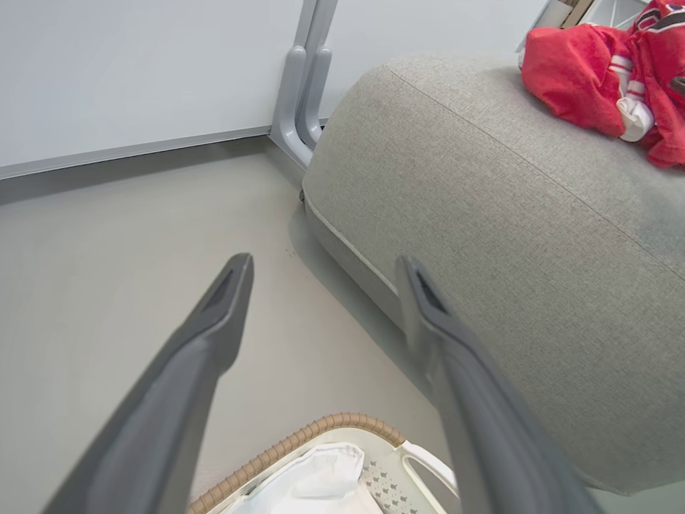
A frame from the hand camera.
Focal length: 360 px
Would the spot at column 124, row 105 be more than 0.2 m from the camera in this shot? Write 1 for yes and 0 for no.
1
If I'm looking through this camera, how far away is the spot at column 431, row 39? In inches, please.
34.5 in
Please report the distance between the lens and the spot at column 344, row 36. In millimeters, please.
675 mm
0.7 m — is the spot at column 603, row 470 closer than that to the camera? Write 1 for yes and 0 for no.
1
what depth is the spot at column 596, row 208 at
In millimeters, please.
333 mm
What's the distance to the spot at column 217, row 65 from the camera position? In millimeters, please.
533 mm
